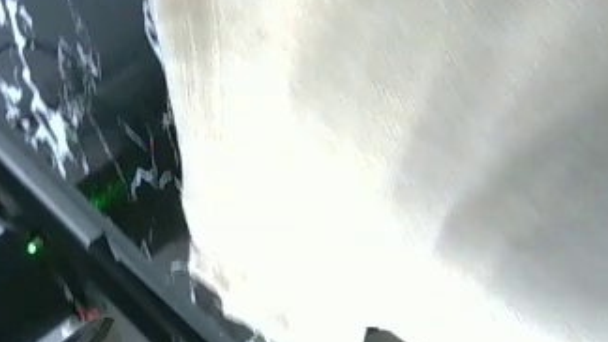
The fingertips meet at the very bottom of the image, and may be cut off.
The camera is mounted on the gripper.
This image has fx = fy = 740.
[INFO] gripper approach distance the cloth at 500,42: 2.5 centimetres
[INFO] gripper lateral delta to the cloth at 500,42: right 4.6 centimetres
